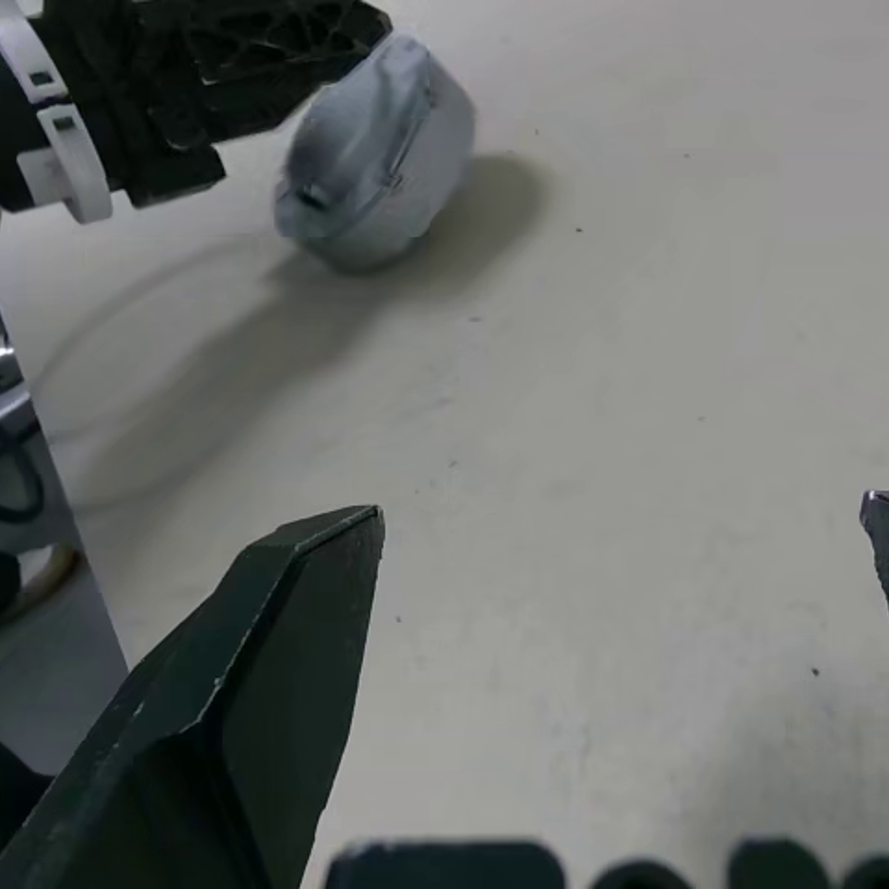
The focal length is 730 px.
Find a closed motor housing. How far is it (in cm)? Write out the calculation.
Location: (367, 150)
Endpoints: (311, 250), (441, 63)
Size in pixels = sqrt((441 - 311)^2 + (250 - 63)^2) = 228 px
Physical size ≈ 8.1 cm
Depth = focal length * physical size / size in pixels = 730 * 8.1 / 228 = 25.9 cm
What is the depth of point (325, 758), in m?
0.078
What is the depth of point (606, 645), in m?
0.164
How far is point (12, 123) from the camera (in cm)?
20.5
